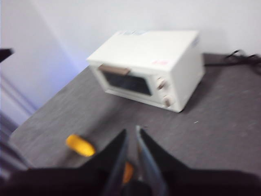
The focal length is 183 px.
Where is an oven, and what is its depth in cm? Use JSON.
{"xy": [151, 65], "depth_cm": 52.6}
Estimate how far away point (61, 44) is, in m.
1.55
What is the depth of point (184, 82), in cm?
57.1
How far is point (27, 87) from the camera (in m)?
1.45
